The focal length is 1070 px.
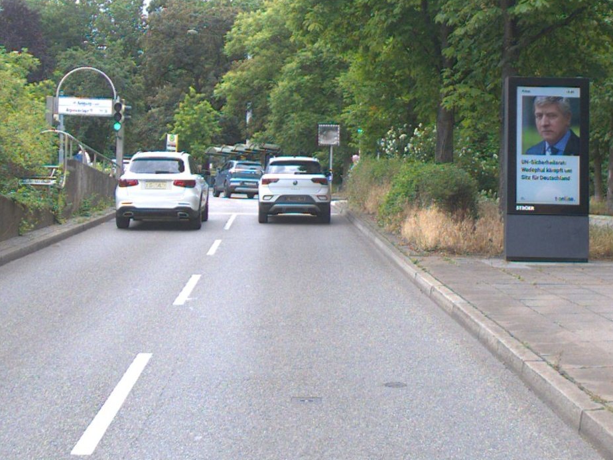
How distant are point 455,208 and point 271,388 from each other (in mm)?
10359

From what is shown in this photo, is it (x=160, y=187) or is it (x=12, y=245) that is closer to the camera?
(x=12, y=245)

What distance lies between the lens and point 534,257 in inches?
620

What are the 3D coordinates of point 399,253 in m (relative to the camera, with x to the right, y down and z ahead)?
(1.47, 0.34, 17.02)

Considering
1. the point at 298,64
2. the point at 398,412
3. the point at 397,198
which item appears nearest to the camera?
the point at 398,412

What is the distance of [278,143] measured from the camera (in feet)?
194

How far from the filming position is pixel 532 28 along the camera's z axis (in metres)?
18.5

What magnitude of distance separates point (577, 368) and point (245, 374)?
2.41 m

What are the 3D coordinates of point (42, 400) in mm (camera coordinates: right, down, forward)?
(-1730, 1063, 7089)

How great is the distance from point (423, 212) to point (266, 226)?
707 centimetres

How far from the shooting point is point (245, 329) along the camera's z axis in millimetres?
10134

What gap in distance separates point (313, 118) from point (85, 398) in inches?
1906

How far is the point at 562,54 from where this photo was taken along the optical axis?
1851 cm

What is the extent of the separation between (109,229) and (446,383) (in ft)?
55.3

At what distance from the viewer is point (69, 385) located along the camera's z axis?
25.0 feet

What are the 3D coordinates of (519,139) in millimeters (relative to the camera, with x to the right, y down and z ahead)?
(3119, -1271, 15701)

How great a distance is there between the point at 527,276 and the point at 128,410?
779 centimetres

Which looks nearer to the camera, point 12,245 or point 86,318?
point 86,318

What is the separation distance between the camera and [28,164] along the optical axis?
72.0 ft

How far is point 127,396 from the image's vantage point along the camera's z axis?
724cm

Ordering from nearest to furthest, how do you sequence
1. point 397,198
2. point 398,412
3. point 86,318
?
point 398,412 < point 86,318 < point 397,198

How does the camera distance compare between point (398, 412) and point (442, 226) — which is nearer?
point (398, 412)

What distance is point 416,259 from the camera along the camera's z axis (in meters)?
15.6
